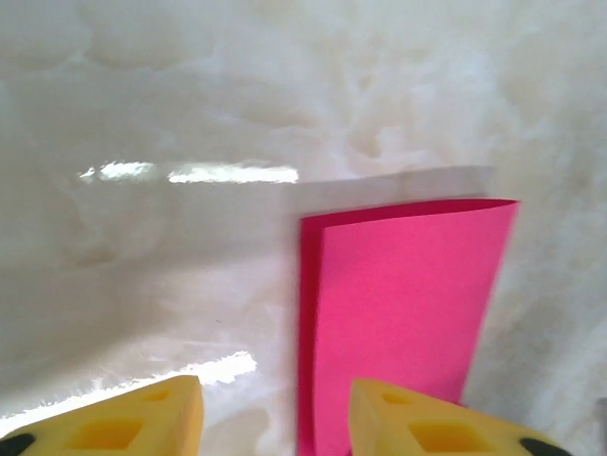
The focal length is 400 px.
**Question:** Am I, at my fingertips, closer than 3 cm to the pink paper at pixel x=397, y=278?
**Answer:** Nope.

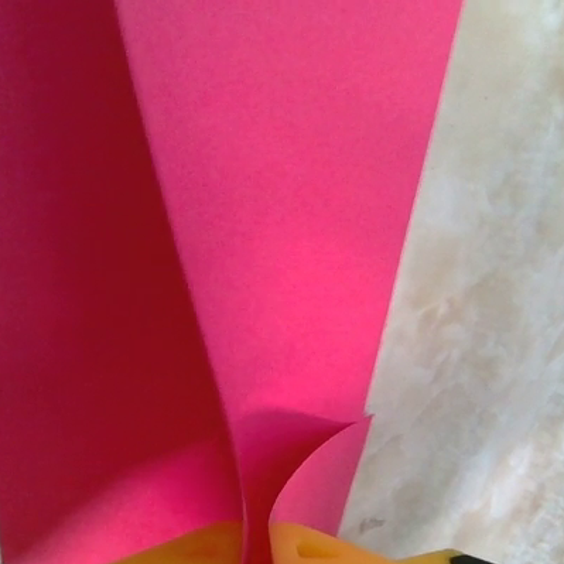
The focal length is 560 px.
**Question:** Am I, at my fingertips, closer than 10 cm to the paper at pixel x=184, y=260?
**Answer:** Yep.

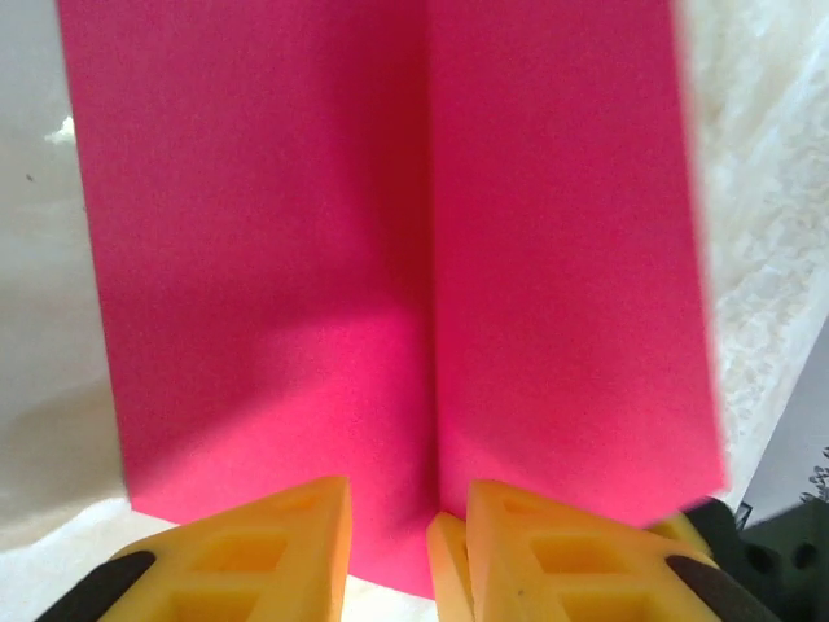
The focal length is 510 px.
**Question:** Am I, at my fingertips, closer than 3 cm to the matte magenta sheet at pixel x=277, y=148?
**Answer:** Nope.

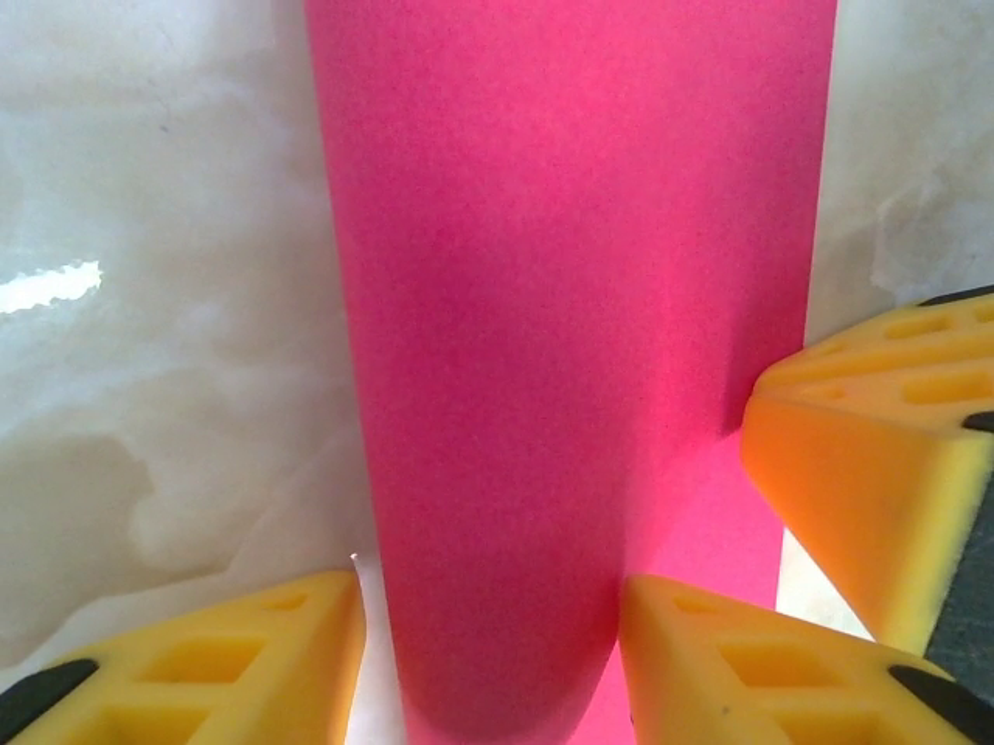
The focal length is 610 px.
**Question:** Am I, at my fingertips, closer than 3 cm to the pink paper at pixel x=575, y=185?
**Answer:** Nope.

